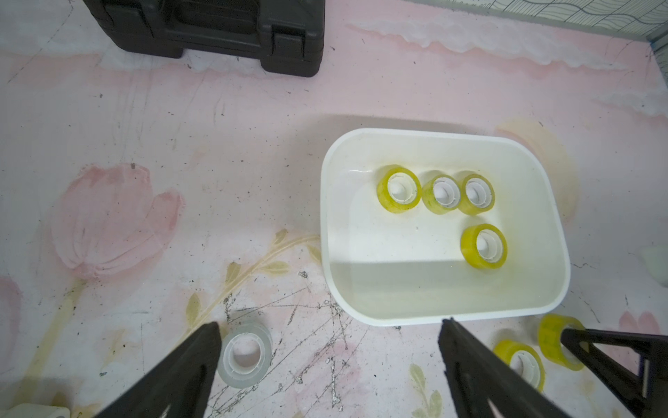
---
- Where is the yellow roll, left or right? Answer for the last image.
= right
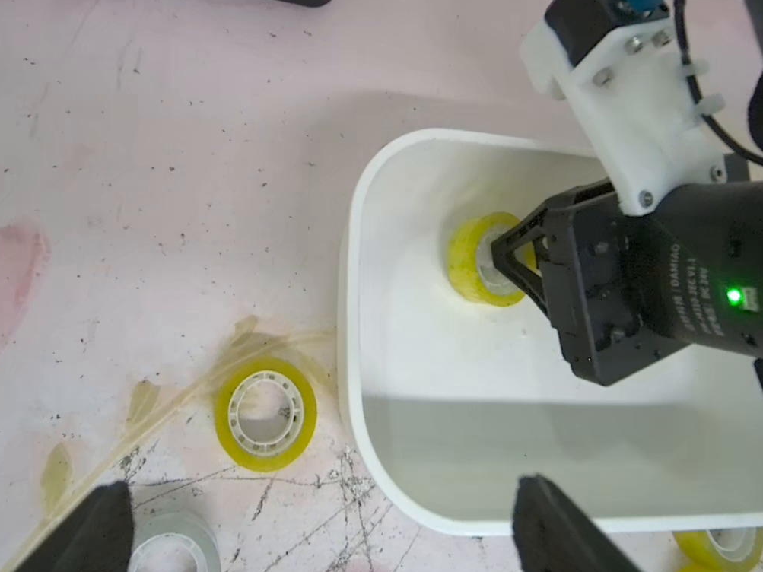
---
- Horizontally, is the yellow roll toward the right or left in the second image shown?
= left
